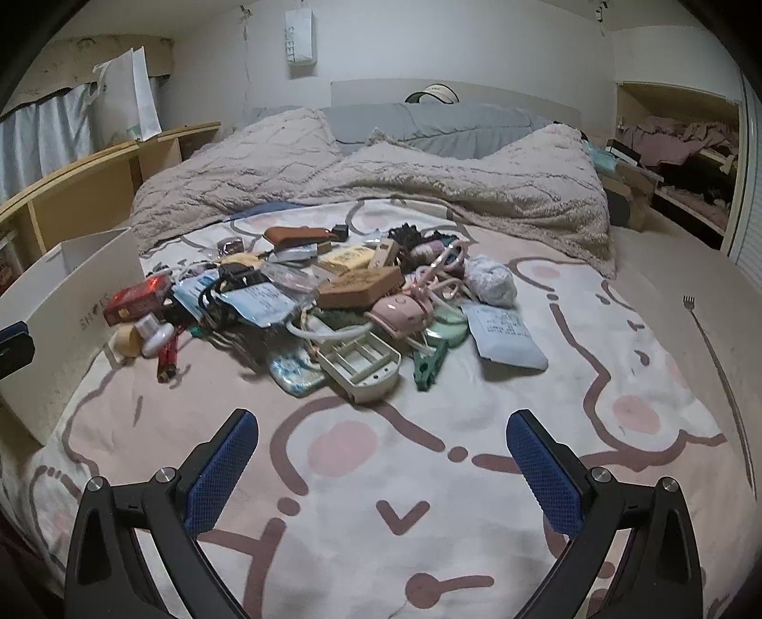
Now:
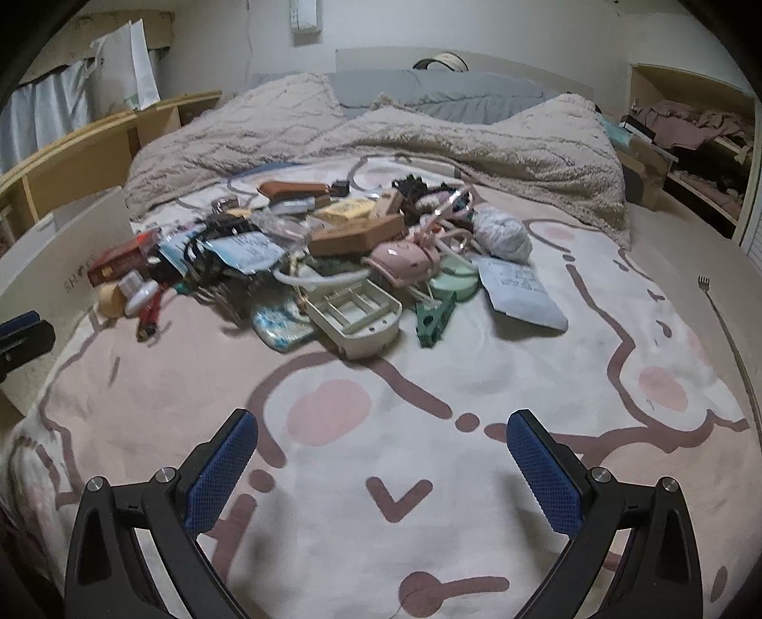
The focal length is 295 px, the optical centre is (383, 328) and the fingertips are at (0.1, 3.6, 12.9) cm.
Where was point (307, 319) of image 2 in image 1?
[319, 367]
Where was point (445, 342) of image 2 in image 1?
[438, 385]
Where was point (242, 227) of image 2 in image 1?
[254, 279]
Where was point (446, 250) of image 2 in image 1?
[438, 301]
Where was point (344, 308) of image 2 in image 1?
[350, 357]
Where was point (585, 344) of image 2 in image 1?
[563, 380]
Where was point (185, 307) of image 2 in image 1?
[202, 351]
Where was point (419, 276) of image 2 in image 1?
[415, 327]
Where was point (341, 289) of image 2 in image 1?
[347, 341]
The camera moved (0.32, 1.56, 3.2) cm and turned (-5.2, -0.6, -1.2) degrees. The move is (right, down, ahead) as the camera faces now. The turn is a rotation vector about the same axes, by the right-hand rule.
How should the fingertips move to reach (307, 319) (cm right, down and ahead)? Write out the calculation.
Same point in image 1: (319, 367)
Lens distortion: small
Corrected for the turn = (319, 367) rotated by (5.2, 0.6, 1.2) degrees = (322, 339)
Parallax in y = 339 − 319 = 20 px
Pixels from centre = 339 − 328 = 11 px
Depth = (focal length × move down − pixels from centre × move ahead) / parallax = (295 × 1.56 − 11 × 3.2) / 20 = (460.2 − 35.2) / 20 = 425 / 20 = 21.2 cm
Right of the camera = (x − centre x) × depth / focal length = (307 − 383) × 21.2 / 295 = -5.5 cm
Down from the camera = (y − centre y) × depth / focal length = (319 − 328) × 21.2 / 295 = -0.6 cm
Offset = (right, down, depth) − fingertips = (-5.5, -0.6, 21.2) − (0.1, 3.6, 12.9) = (-5.6, -4.2, 8.3) cm
Between the fingers? no
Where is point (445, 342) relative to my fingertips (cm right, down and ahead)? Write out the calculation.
Same point in image 1: (438, 385)
Lens distortion: too large to triangulate
Depth ≈ 18.9 cm
Right of the camera = (x − centre x) × depth / focal length = (445 − 383) × 18.9 / 295 = 4.0 cm
Down from the camera = (y − centre y) × depth / focal length = (342 − 328) × 18.9 / 295 = 0.9 cm
Offset = (right, down, depth) − fingertips = (4.0, 0.9, 18.9) − (0.1, 3.6, 12.9) = (3.9, -2.7, 6.0) cm
Between the fingers? no
